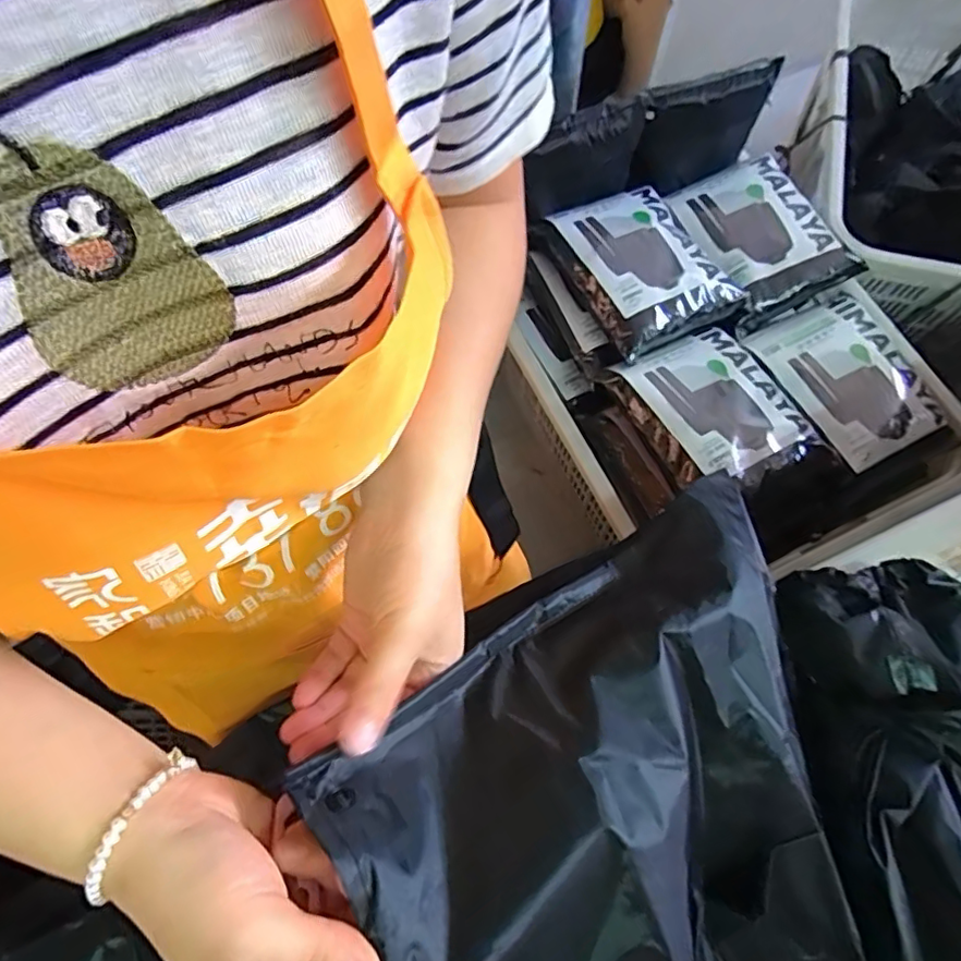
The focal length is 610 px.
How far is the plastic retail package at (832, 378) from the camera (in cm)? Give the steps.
Edge pixels: (789, 312), (907, 447)
True span ~ 28.4 cm
Apparent span = sqrt((907 - 789)**2 + (447 - 312)**2) = 179 px
Depth = focal length * true span / apparent span = 610 * 28.4 / 179 = 96.8 cm
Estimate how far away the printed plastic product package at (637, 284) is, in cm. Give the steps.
Edge pixels: (581, 206), (685, 335)
True span ~ 27.0 cm
Apparent span = sqrt((685 - 581)**2 + (335 - 206)**2) = 166 px
Depth = focal length * true span / apparent span = 610 * 27.0 / 166 = 99.2 cm
